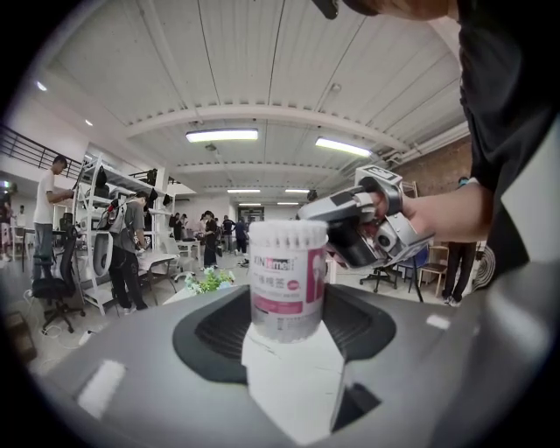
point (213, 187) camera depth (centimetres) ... 504
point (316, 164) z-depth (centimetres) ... 360
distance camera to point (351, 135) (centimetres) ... 217
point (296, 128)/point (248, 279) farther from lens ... point (248, 279)
